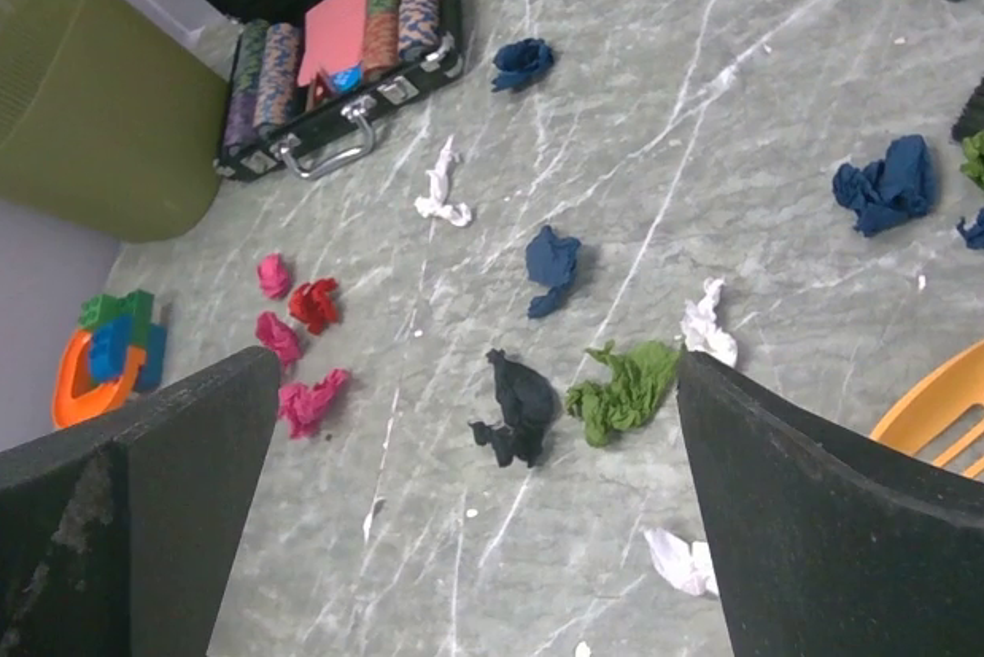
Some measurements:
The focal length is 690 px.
> What is the remaining forward travel for the fingers to reach the pink scrap at (302, 401) (mm)? A rough figure will do.
Around 183 mm forward.
> How far across, left or right, is the pink scrap at (302, 401) from the jaws (mm)? A rough figure will do.
Close to 147 mm to the left.
